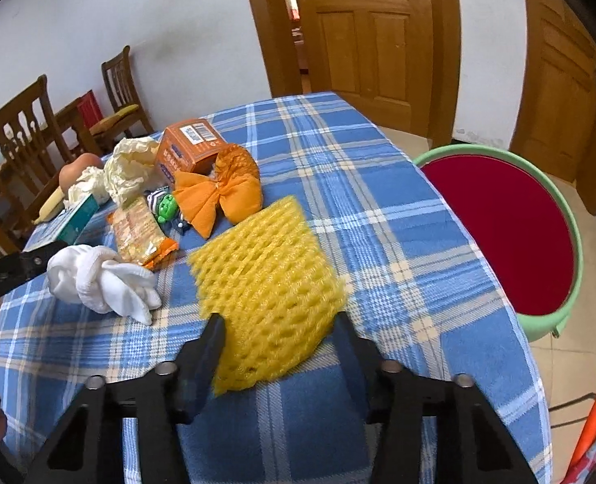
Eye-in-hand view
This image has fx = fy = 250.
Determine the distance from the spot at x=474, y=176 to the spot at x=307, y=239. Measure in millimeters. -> 289 millimeters
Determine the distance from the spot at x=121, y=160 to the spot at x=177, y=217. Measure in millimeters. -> 80 millimeters
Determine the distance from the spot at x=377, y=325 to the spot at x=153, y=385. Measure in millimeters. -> 106 millimeters
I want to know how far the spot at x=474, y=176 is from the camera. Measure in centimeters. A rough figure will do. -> 28 centimeters
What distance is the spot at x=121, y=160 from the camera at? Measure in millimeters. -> 174 millimeters
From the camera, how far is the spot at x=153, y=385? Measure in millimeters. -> 59 millimeters
